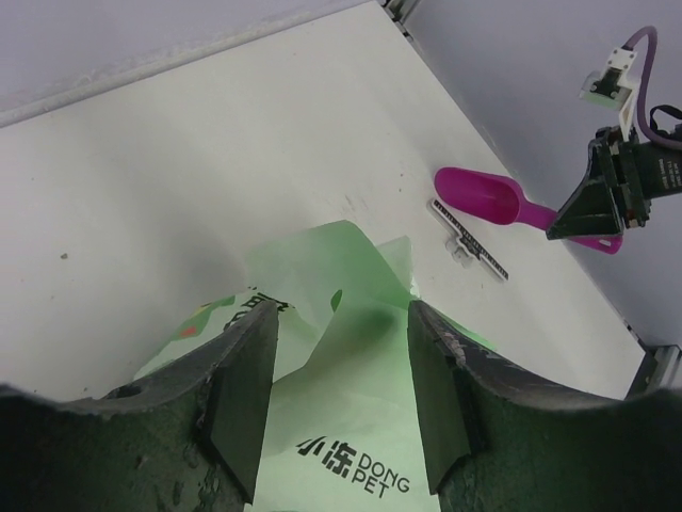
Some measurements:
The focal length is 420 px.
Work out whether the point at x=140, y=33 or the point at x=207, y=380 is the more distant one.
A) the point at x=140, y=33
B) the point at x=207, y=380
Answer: A
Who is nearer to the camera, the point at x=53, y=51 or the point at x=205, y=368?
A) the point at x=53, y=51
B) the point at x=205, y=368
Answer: B
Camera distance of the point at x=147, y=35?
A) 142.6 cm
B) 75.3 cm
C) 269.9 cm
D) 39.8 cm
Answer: D
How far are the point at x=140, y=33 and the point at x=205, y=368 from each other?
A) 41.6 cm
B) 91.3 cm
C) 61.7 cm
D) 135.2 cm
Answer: A
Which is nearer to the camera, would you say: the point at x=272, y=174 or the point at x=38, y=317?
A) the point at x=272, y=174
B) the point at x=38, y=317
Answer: B
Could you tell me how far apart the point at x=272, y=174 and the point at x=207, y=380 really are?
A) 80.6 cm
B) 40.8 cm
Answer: B
